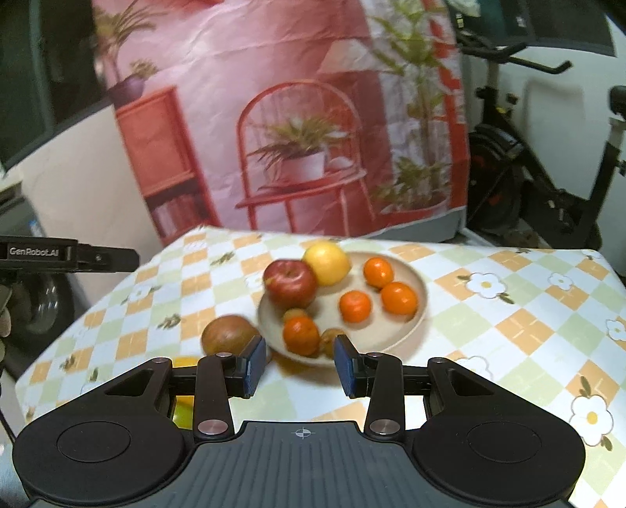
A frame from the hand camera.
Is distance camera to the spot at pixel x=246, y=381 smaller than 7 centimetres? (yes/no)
no

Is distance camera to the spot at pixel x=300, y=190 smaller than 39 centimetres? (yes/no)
no

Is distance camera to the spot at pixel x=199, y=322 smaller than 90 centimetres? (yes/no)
yes

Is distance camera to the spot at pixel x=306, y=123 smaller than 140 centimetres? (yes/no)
yes

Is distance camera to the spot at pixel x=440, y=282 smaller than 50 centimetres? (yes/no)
yes

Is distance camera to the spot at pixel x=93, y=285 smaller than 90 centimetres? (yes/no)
no

